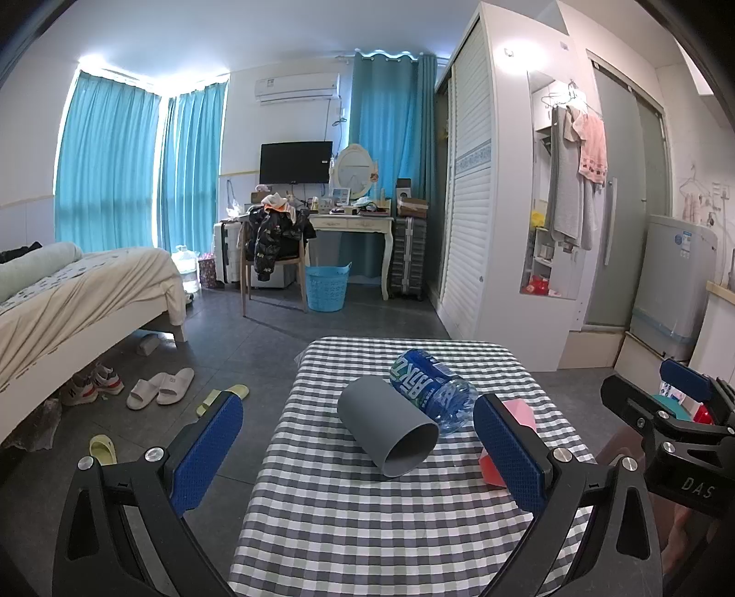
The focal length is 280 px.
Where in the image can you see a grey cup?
(388, 425)

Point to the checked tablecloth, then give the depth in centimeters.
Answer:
[368, 515], 20.9 centimeters

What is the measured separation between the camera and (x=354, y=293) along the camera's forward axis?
2.535 meters

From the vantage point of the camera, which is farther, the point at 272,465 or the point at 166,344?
the point at 166,344

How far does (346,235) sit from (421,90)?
169.0 centimetres

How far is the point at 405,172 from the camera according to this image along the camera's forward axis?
2.430 metres

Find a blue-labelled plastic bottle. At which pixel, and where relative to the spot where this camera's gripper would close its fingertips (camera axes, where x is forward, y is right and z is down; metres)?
(434, 388), offset (0.172, 0.088, 0.049)

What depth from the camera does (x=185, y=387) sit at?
107.9 centimetres

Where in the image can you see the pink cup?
[493, 472]

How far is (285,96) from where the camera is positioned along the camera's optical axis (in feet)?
7.033

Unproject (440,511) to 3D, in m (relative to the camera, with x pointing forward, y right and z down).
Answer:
(0.209, 0.078, 0.185)

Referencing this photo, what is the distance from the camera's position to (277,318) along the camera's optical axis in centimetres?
194.5

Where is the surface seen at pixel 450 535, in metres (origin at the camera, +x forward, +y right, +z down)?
(0.183, 0.083, 0.196)

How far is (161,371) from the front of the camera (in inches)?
46.86

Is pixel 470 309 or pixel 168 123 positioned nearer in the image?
pixel 470 309

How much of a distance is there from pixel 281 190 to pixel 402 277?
1.480 metres

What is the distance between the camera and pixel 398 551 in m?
0.171

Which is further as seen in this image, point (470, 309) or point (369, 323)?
point (369, 323)

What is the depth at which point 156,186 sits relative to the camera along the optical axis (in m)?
2.577

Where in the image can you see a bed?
(69, 299)

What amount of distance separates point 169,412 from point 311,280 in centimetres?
133.0

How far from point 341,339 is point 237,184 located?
279.4 centimetres
